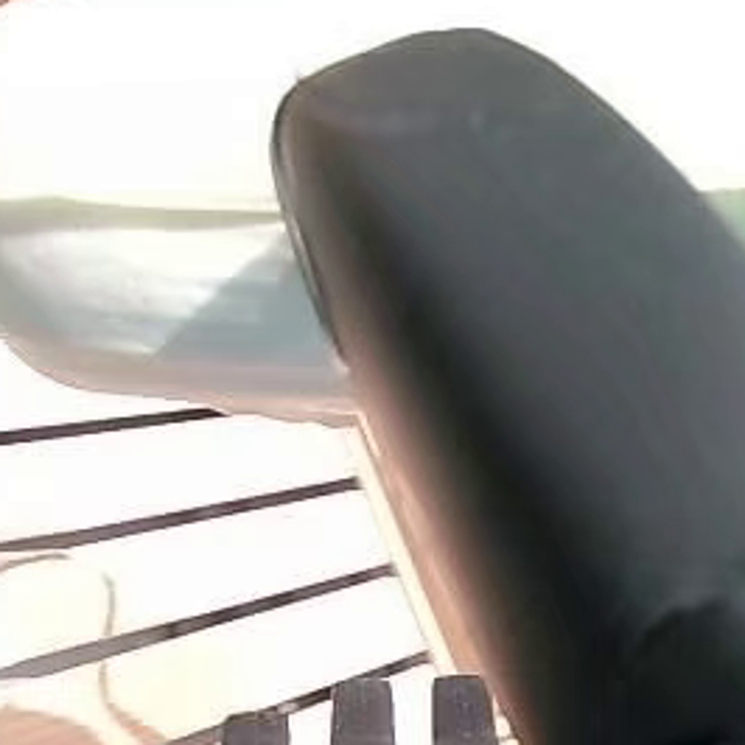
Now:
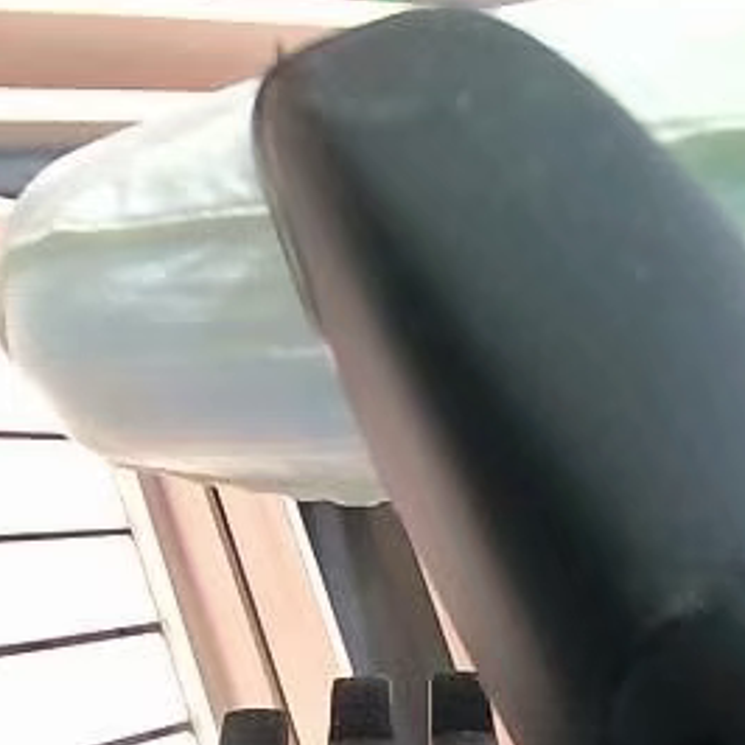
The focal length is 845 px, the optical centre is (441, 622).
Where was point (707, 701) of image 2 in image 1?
on the gripper
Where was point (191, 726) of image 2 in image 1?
[395, 560]
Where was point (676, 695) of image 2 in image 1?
on the gripper
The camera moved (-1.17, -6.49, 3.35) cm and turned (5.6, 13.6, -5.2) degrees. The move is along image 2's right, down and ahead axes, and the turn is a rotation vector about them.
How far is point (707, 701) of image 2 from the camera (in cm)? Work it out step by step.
Match in image 1: it moves with the camera, so can't triangulate
Depth by eye ≈ 5.7 cm
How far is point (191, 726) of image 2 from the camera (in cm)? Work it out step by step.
Match in image 1: (395, 560)
Lens distortion: small
Corrected for the turn = (395, 560) rotated by (-5.6, -13.6, 5.2) degrees = (190, 629)
Disparity in y = 629 - 726 = -97 px
Pixels from centre = 629 - 622 = 7 px
Depth = (focal length × move down - pixels from centre × move ahead) / disparity = (845 × (-6.49) - 7 × 3.35) / (-97) = (-5484.05 - 23.45) / (-97) = -5507.5 / (-97) = 56.8 cm
